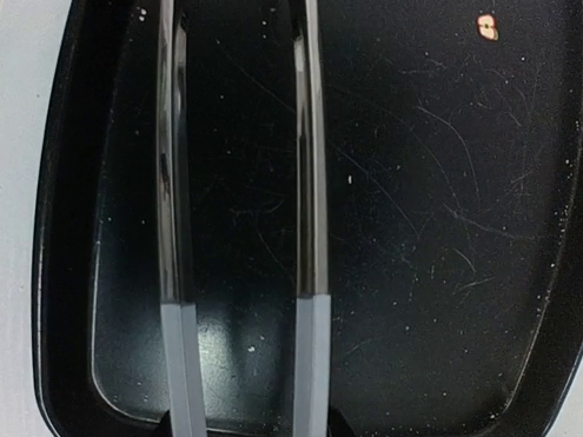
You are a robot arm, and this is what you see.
[request] depth of point (205, 150)
[reply] approx. 14.2 centimeters
[request] how far between point (31, 116) and point (323, 104)
[reply] approx. 11.2 centimeters
[request] How far is point (31, 116) from me, looking through this camera?
[reply] approx. 13.0 centimeters
